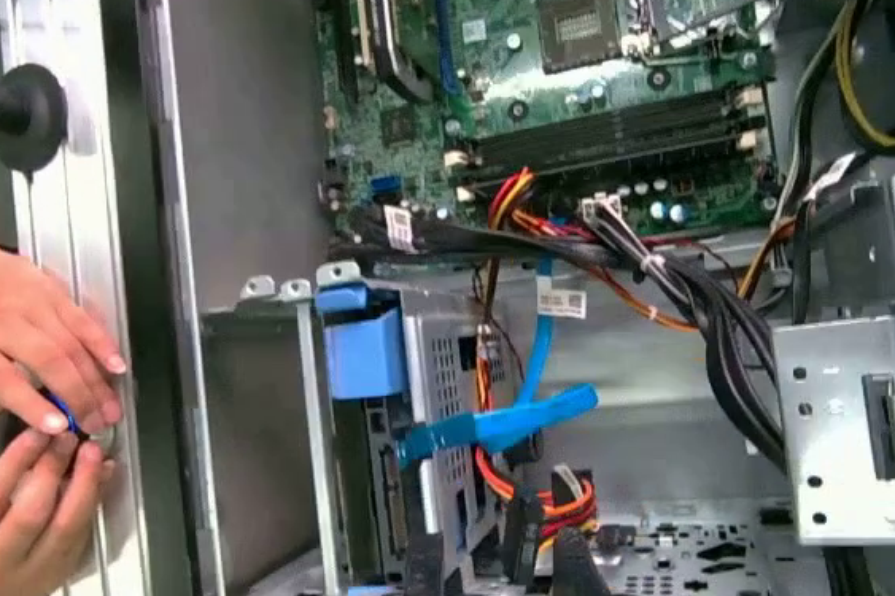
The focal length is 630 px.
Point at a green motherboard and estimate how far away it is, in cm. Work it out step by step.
Location: (592, 56)
Endpoints: (323, 80), (768, 80)
Size in pixels = 768 - 323 = 445 px
True size: about 24.9 cm
Depth = focal length * true size / size in pixels = 630 * 24.9 / 445 = 35.3 cm
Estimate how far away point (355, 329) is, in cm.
22.2
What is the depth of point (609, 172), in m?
0.318
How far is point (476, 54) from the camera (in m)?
0.355
